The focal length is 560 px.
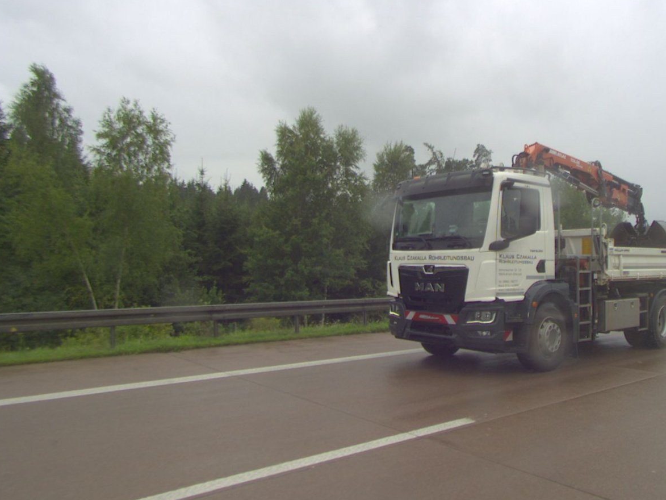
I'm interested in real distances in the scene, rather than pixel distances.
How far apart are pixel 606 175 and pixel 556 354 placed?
4.58 m

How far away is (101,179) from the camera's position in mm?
26423

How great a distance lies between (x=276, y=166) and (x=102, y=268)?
480 inches

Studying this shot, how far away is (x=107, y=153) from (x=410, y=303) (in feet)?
68.8

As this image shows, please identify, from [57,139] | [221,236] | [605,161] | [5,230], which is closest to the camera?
[605,161]

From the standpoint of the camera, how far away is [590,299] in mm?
8588

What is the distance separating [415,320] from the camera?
8801mm

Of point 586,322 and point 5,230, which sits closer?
point 586,322

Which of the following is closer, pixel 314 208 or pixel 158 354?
pixel 158 354

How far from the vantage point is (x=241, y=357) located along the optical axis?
30.8 ft

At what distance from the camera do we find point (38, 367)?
9.05 m

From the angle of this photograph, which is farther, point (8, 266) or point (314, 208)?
point (314, 208)

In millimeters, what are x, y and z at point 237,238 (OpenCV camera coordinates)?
(-6395, -714, 38664)

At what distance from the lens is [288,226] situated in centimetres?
3019

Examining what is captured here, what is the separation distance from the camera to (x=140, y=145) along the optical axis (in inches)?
1007

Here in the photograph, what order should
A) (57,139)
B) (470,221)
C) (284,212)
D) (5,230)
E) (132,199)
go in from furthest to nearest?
(57,139), (284,212), (5,230), (132,199), (470,221)

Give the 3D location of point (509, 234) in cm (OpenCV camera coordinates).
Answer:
(249, -21, 775)

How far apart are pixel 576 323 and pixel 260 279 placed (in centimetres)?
2287

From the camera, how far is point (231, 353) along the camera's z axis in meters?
10.0

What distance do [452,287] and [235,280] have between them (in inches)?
1102

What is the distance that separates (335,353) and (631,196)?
7359mm

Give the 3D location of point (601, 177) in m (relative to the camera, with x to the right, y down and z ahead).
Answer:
(5.35, -1.40, 10.87)

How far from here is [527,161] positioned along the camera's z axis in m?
9.72
